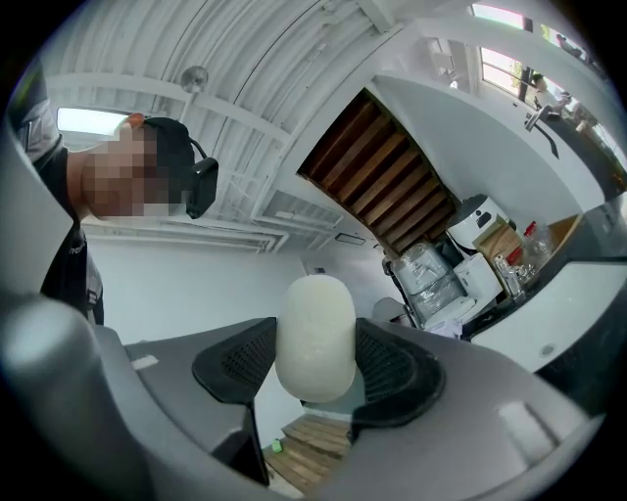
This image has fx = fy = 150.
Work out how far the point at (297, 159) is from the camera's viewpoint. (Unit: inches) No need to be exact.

Roughly 59 inches.

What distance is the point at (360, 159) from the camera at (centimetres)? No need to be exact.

166 centimetres, roughly.

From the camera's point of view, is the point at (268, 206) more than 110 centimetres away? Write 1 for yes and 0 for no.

1

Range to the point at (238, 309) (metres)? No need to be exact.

Estimated at 1.68 metres.

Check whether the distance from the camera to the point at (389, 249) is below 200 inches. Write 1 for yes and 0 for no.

1

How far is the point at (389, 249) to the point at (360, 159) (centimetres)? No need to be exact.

About 155 centimetres, straight-line.

